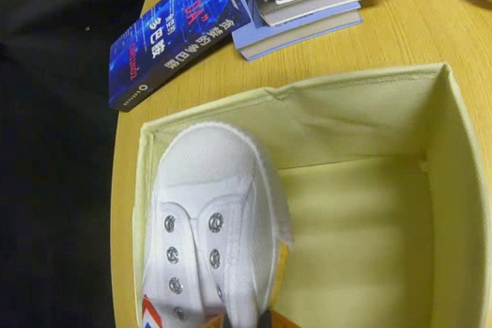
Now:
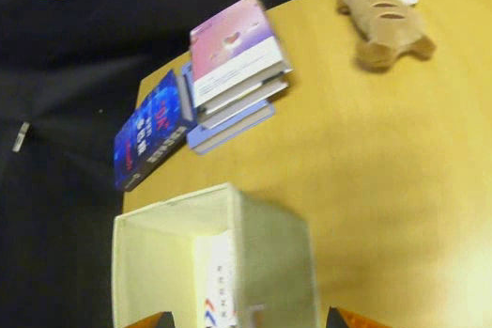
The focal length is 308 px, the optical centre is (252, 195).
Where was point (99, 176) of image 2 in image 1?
[74, 102]
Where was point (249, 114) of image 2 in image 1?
[330, 15]
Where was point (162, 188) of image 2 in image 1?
[181, 106]
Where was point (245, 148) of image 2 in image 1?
[321, 57]
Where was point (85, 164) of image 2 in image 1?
[60, 91]
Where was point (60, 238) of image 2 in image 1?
[24, 180]
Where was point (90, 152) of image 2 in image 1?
[67, 76]
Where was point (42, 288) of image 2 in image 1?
[1, 246]
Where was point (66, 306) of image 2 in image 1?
[30, 268]
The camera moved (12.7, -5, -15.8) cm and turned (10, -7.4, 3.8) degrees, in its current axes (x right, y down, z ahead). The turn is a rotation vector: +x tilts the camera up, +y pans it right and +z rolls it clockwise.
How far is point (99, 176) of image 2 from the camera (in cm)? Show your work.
Match in image 1: (74, 102)
Lens distortion: too large to triangulate
Depth ≈ 101.0 cm
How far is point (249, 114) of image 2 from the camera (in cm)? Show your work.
Match in image 1: (330, 15)
Lens distortion: too large to triangulate
Depth ≈ 47.9 cm
